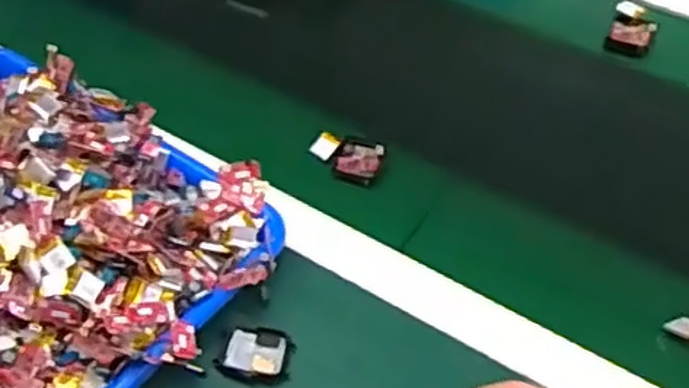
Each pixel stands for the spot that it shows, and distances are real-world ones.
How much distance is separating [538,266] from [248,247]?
38.2 cm

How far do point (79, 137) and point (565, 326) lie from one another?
51.2 cm

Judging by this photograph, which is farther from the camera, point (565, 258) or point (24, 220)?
point (565, 258)

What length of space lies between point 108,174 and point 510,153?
42.2 centimetres

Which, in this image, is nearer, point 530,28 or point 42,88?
point 42,88

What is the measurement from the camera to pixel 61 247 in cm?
52.0

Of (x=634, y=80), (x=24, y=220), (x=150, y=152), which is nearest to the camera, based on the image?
(x=24, y=220)

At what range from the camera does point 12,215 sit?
20.46 inches

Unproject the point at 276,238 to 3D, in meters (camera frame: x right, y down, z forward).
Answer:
(-0.046, 0.030, 0.573)

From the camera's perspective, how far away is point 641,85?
797 millimetres

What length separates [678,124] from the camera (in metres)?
0.80

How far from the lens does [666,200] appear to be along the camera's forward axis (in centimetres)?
81.8

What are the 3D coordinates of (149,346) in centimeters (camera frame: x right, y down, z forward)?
(-12.0, 9.3, 51.1)

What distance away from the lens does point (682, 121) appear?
2.621ft

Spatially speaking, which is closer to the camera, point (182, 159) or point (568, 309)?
point (182, 159)

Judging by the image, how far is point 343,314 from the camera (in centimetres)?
57.9

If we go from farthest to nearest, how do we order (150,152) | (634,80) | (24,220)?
(634,80), (150,152), (24,220)

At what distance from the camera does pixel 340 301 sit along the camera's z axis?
58.3 centimetres

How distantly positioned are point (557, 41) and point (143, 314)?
18.64 inches

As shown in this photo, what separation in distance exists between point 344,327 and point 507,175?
0.33 m

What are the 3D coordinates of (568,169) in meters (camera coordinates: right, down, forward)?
(0.207, -0.021, 0.832)

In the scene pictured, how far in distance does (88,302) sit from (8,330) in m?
0.06

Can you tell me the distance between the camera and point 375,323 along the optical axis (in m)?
0.58
